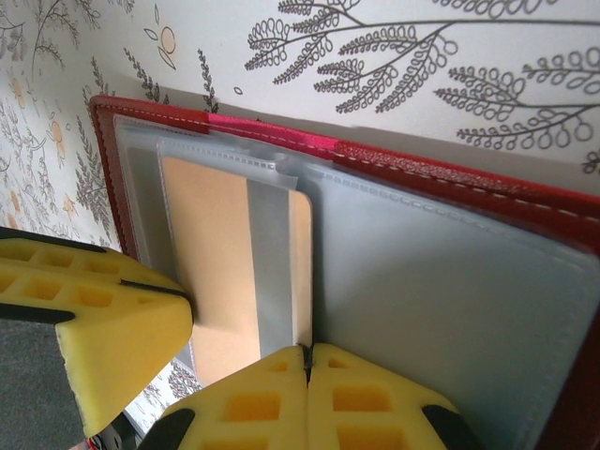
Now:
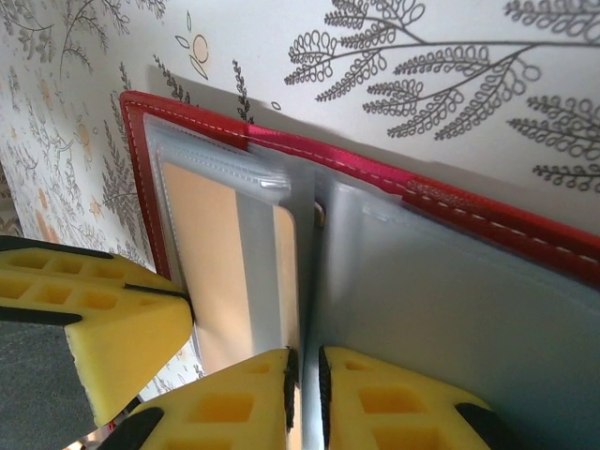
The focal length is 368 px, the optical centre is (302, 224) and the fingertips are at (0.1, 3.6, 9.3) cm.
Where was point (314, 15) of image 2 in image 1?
[269, 4]
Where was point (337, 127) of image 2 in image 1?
[292, 107]
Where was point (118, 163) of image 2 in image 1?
[91, 158]
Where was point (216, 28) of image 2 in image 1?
[181, 19]
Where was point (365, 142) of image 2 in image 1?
[316, 120]
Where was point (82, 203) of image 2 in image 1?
[55, 202]
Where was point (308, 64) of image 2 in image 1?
[265, 49]
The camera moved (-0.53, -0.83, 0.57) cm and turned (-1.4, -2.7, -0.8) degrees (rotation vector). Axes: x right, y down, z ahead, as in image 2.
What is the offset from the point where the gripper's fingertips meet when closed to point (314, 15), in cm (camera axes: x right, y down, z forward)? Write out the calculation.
Same point in image 1: (269, 4)
Lens distortion: small
With the camera's turn undone = (269, 4) rotated by (1.4, 2.7, 0.8) degrees = (289, -8)
Disparity in x = 289 − 314 = -25 px
Pixels from centre = 289 − 302 = -13 px
Depth = (focal length × move right − pixels from centre × move ahead) / disparity = (368 × (-0.53) − (-13) × 0.57) / (-25) = (-195.04 − (-7.41)) / (-25) = -187.63 / (-25) = 7.5 cm
Right of the camera = (x − centre x) × depth / focal length = (314 − 302) × 7.5 / 368 = 0.2 cm
Down from the camera = (y − centre y) × depth / focal length = (15 − 224) × 7.5 / 368 = -4.3 cm
From the fingertips = (right, down, depth) − fingertips = (0.2, -4.3, 7.5) − (0.1, 3.6, 9.3) = (0.1, -7.9, -1.8) cm
Between the fingers? no
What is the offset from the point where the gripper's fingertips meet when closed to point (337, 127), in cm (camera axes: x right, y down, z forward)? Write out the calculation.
Same point in image 1: (292, 107)
Lens distortion: small
With the camera's turn undone = (292, 107) rotated by (1.4, 2.7, 0.8) degrees = (311, 97)
Disparity in y = 97 − 127 = -30 px
Pixels from centre = 97 − 224 = -127 px
Depth = (focal length × move down − pixels from centre × move ahead) / disparity = (368 × (-0.83) − (-127) × 0.57) / (-30) = (-305.44 − (-72.39)) / (-30) = -233.05 / (-30) = 7.8 cm
Right of the camera = (x − centre x) × depth / focal length = (337 − 302) × 7.8 / 368 = 0.7 cm
Down from the camera = (y − centre y) × depth / focal length = (127 − 224) × 7.8 / 368 = -2.1 cm
From the fingertips = (right, down, depth) − fingertips = (0.7, -2.1, 7.8) − (0.1, 3.6, 9.3) = (0.6, -5.7, -1.5) cm
Between the fingers? no
